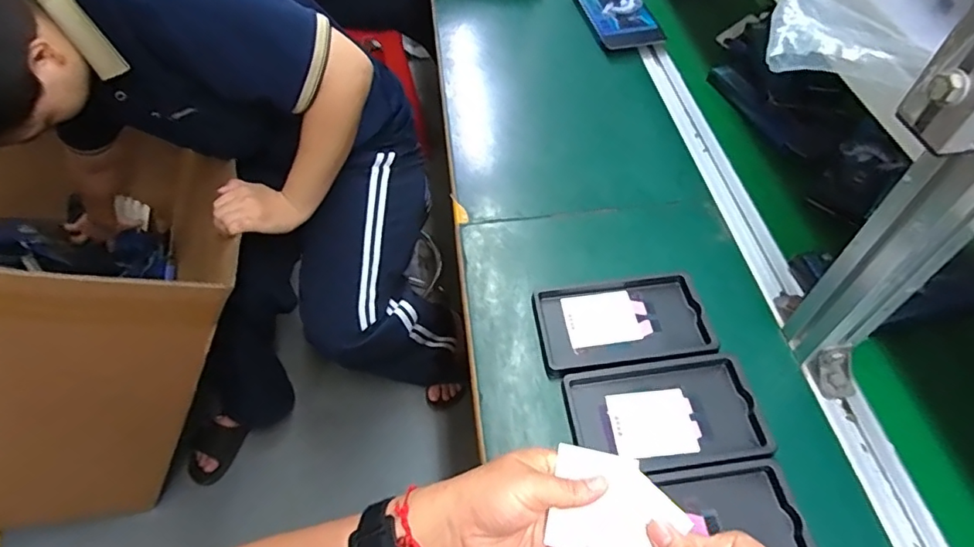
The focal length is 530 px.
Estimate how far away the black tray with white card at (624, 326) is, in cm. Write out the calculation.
Opposite edges: (539, 337), (703, 309)
Real span ≈ 16.2 cm
Span in the image = √((703 − 539)² + (337 − 309)²) = 166 px
Depth = focal length × real span ÷ span in the image = 530 × 16.2 ÷ 166 = 51.7 cm
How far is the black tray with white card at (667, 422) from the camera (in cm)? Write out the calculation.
Opposite edges: (570, 428), (755, 401)
Real span ≈ 16.3 cm
Span in the image = √((755 − 570)² + (428 − 401)²) = 187 px
Depth = focal length × real span ÷ span in the image = 530 × 16.3 ÷ 187 = 46.2 cm
